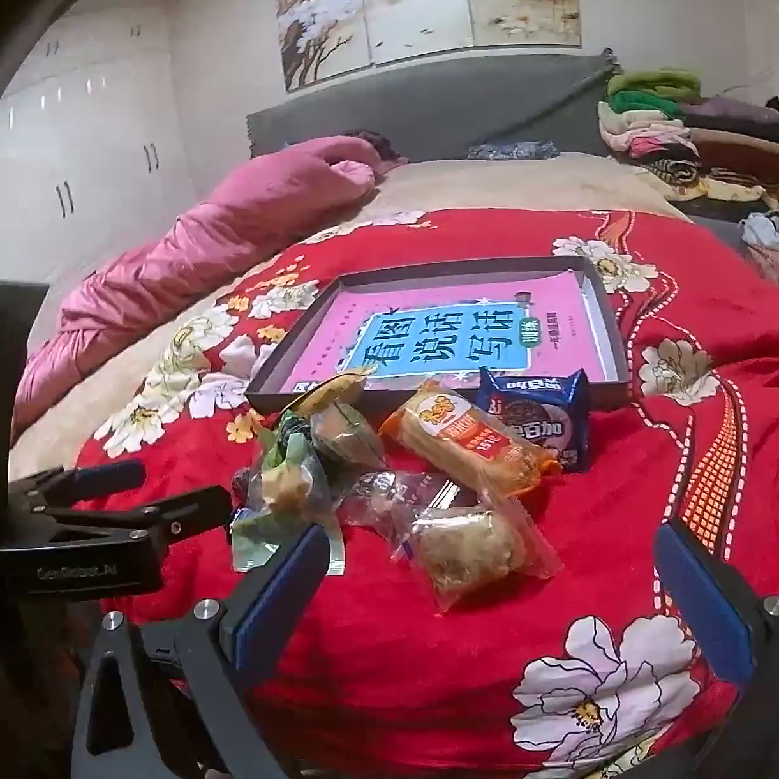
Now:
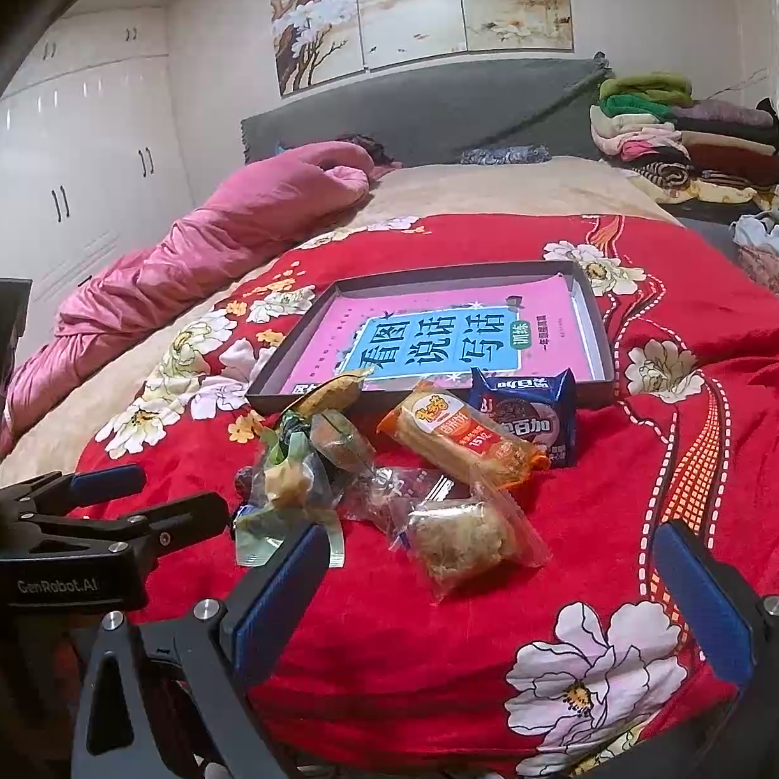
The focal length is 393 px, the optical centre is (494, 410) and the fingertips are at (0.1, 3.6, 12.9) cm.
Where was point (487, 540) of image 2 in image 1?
[494, 551]
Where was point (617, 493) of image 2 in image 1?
[631, 500]
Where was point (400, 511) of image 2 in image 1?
[403, 519]
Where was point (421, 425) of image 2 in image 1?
[426, 427]
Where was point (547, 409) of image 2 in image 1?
[559, 411]
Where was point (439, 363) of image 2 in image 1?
[446, 361]
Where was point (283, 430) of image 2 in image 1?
[282, 431]
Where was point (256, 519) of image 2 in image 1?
[253, 524]
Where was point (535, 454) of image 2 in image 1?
[546, 459]
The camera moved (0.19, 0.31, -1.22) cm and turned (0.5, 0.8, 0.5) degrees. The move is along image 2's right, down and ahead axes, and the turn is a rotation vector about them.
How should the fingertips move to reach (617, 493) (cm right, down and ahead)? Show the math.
In image 1: (631, 500)
Lens distortion: small
Without the rotation = (631, 500) rotated by (-0.5, -0.8, -0.5) degrees = (626, 502)
Shift in x = 626 - 617 = 9 px, too small to triangulate
Estimated depth ≈ 22.8 cm
Right of the camera ≈ 7.6 cm
Down from the camera ≈ 5.1 cm
Offset = (right, down, depth) - fingertips = (7.6, 5.1, 22.8) - (0.1, 3.6, 12.9) = (7.5, 1.5, 9.9) cm
If I closed now, would that point be between the fingertips? no
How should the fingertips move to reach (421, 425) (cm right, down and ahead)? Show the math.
In image 1: (426, 427)
Lens distortion: small
Without the rotation = (426, 427) rotated by (-0.5, -0.8, -0.5) degrees = (420, 431)
Shift in y = 431 - 425 = 6 px, too small to triangulate
Estimated depth ≈ 23.2 cm
Right of the camera = (x - centre x) × depth / focal length = (421 - 494) × 23.2 / 393 = -4.3 cm
Down from the camera = (y - centre y) × depth / focal length = (425 - 410) × 23.2 / 393 = 0.9 cm
Offset = (right, down, depth) - fingertips = (-4.3, 0.9, 23.2) - (0.1, 3.6, 12.9) = (-4.4, -2.7, 10.3) cm
If I closed now, would that point be between the fingertips? no
